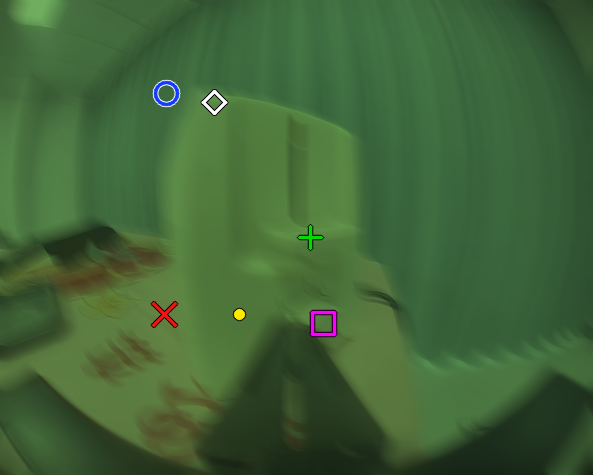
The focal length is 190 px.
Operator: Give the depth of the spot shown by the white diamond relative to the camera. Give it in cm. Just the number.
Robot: 6.5
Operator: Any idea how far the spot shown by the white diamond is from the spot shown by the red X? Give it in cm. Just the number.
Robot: 18.7
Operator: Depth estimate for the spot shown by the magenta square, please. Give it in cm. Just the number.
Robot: 9.9
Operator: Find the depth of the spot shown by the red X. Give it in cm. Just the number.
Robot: 15.5
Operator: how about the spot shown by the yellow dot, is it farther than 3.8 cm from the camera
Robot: yes
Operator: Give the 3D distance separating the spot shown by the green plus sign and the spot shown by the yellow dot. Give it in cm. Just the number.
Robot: 4.9
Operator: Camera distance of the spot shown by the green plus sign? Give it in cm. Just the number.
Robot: 8.0
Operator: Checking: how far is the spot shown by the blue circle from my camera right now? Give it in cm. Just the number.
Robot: 98.5
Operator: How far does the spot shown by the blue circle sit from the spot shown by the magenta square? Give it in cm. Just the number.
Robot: 172.4
